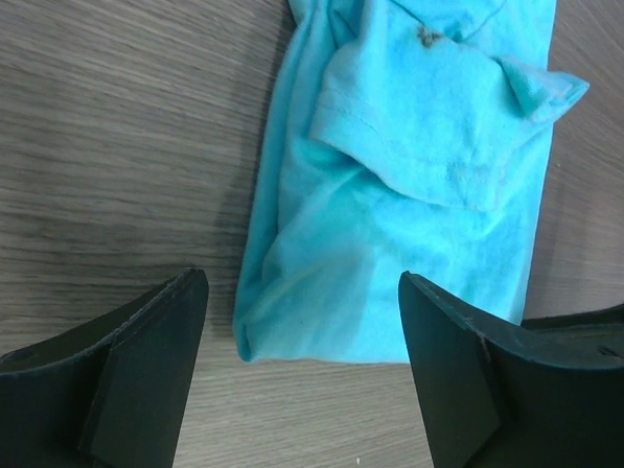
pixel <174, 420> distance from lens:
11 cm
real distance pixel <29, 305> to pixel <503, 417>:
13 cm
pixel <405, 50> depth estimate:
16 cm
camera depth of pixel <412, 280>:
13 cm
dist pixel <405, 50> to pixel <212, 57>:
7 cm
